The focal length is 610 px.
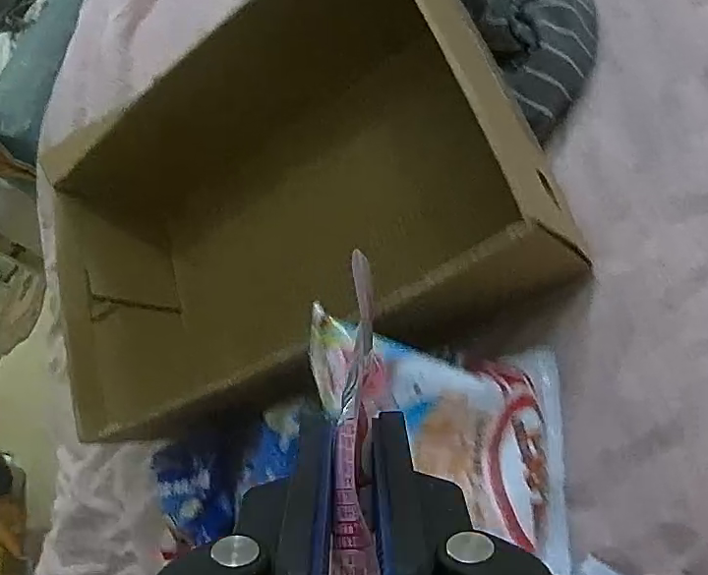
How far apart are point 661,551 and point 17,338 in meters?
2.510

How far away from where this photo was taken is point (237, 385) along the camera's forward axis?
0.869 feet

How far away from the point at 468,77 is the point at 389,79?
5.92 inches

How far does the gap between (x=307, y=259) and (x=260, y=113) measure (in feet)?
0.329

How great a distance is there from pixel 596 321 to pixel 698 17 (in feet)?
0.606

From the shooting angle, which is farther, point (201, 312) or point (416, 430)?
point (201, 312)

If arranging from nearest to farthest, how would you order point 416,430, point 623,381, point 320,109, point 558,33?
point 416,430 → point 623,381 → point 558,33 → point 320,109

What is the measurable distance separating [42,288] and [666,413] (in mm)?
2471

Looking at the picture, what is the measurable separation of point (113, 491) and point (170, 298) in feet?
0.503

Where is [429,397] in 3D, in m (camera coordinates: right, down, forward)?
(0.026, 0.039, 0.210)

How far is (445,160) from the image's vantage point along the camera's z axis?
32.5cm

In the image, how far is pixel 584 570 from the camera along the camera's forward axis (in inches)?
7.97

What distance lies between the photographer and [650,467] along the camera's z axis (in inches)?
8.18

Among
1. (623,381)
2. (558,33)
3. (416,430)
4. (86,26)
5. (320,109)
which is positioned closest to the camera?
(416,430)

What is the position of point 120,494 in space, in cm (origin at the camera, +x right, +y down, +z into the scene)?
(-17.0, 15.2, 40.2)

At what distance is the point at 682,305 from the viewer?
22.8 centimetres

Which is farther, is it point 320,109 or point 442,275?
point 320,109

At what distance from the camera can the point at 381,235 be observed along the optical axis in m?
0.341

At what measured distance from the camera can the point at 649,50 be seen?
28.8cm

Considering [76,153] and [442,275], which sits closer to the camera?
[442,275]

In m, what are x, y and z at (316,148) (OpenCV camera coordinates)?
(-0.024, -0.088, 0.381)

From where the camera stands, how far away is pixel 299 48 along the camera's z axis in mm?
330

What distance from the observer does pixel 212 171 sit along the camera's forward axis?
0.422 metres
